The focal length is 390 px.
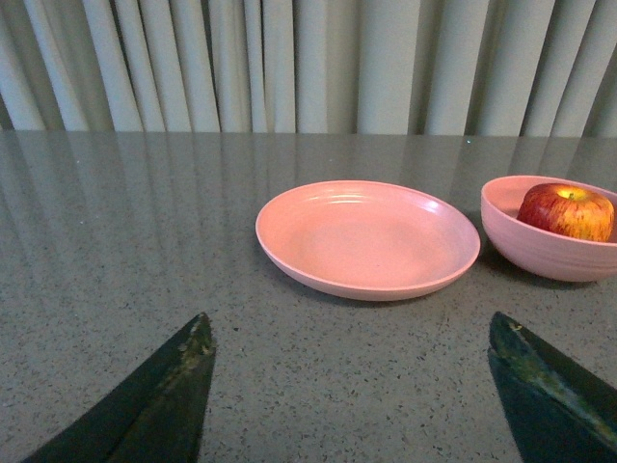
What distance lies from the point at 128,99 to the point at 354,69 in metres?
0.41

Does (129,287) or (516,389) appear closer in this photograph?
(516,389)

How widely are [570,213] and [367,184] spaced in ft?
0.63

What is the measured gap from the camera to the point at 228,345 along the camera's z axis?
25.4cm

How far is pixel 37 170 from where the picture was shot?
53.2 cm

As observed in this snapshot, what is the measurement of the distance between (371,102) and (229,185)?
342mm

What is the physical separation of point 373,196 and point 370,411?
0.833 ft

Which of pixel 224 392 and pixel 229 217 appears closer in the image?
pixel 224 392

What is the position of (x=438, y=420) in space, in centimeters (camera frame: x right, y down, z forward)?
(7.1, 10.0, 21.0)

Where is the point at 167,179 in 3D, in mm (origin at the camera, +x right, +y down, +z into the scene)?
(-186, -75, 507)

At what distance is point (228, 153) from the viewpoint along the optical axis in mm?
600

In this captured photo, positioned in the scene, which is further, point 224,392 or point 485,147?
point 485,147

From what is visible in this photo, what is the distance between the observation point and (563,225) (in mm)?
303

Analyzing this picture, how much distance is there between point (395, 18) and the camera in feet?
2.01

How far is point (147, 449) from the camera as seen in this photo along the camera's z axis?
0.220 ft

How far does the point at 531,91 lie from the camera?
69.2 cm

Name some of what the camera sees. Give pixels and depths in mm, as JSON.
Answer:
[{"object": "plate", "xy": [366, 236], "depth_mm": 372}, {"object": "bowl", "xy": [541, 256], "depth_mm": 290}]

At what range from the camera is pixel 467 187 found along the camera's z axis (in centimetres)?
50.6
